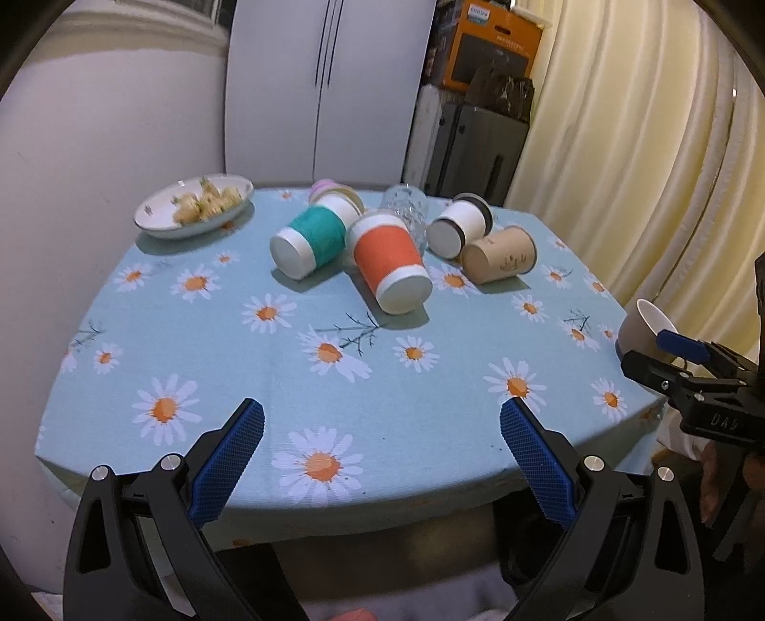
A string stretched from the brown paper cup seen at <500, 256> to the orange-banded cup seen at <392, 265> would measure 5.9 in.
A string stretched from the teal-banded cup seen at <311, 241> to the blue daisy tablecloth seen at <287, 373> would measure 5.2 in.
In terms of distance to the camera, between the brown paper cup seen at <500, 256> and the orange-banded cup seen at <392, 265> the larger belongs to the brown paper cup.
